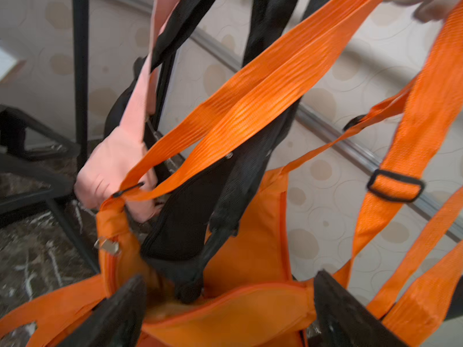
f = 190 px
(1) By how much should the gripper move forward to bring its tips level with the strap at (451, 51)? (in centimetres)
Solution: 6.9 cm
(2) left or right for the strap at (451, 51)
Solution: right
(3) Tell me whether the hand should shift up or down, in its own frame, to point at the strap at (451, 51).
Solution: up
